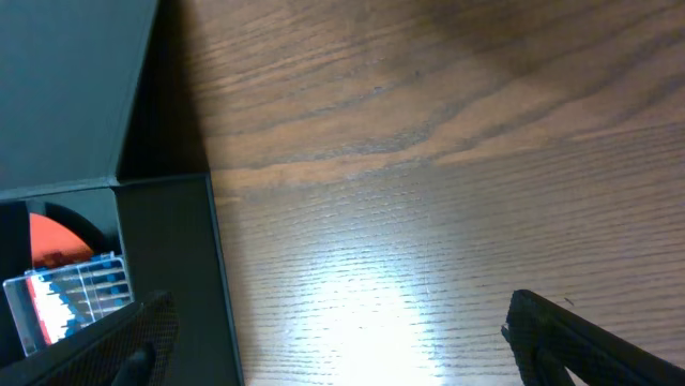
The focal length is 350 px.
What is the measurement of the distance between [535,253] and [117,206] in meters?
0.244

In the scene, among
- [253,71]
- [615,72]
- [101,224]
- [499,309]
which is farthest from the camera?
[101,224]

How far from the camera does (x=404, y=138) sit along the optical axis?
22.1 cm

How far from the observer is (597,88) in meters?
0.189

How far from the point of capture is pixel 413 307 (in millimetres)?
233

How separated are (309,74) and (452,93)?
9.2 centimetres

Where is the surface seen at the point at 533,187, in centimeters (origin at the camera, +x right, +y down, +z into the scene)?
(11.5, -0.3, 20.4)

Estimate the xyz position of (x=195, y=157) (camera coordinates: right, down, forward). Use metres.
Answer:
(-0.109, -0.026, 0.263)

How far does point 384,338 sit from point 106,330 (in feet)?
0.662

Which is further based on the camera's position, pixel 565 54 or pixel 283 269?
pixel 283 269

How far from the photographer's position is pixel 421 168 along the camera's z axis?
220 millimetres

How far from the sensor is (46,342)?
0.300 meters

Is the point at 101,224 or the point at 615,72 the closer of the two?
the point at 615,72

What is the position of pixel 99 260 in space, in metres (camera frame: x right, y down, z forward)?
(-0.187, 0.053, 0.267)

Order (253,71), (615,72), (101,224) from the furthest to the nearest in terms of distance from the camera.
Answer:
(101,224) > (253,71) > (615,72)

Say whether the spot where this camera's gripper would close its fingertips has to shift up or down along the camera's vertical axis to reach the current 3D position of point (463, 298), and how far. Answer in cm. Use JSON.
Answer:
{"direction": "down", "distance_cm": 3.4}

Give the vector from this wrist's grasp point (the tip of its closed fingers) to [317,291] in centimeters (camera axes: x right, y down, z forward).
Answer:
(-1.6, 3.7, 15.6)

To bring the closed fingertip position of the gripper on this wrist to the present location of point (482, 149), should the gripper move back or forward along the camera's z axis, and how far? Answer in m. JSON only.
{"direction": "forward", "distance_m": 0.114}

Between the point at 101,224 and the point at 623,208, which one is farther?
the point at 101,224

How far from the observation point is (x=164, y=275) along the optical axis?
0.218 meters

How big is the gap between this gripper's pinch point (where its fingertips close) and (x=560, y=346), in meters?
0.052

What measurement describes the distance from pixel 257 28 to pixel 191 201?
0.128 m

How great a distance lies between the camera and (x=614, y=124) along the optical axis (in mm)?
189

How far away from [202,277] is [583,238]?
0.815 feet

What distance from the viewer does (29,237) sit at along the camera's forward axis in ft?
1.027

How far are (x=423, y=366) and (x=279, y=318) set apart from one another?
4.25 inches

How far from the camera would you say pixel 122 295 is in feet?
0.890
